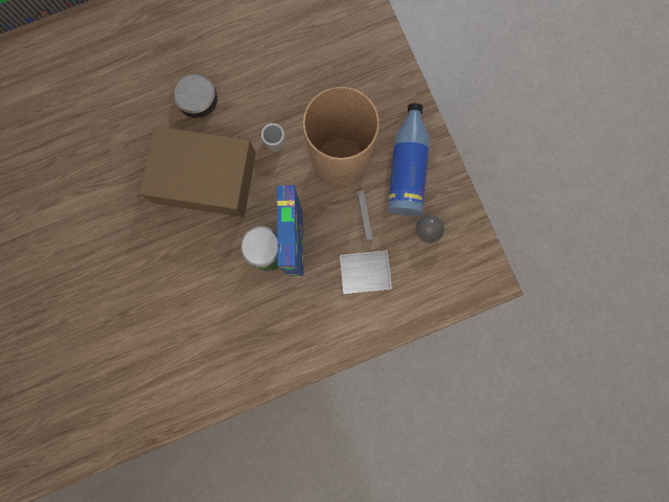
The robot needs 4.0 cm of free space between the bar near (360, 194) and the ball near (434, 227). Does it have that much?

Yep.

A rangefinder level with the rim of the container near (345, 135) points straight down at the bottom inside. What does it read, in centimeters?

21.7 cm.

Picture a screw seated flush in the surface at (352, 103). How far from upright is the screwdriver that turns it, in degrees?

89°.

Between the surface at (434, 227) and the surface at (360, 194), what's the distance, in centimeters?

16.3 cm.

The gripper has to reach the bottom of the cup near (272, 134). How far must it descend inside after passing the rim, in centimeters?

3.8 cm.

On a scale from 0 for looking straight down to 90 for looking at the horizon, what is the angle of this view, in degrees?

7°.

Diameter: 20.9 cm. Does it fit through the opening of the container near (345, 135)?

Nope.

